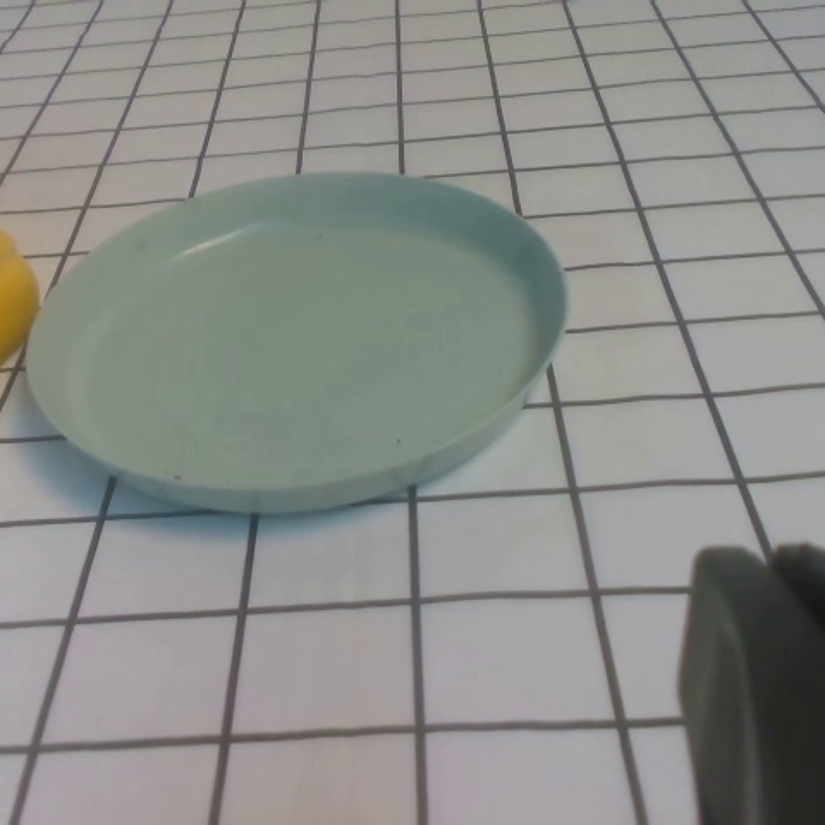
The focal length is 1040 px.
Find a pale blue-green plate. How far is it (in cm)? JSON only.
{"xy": [293, 336], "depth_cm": 38.8}
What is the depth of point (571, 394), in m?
0.353
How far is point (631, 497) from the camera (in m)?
0.313
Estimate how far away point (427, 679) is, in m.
0.270
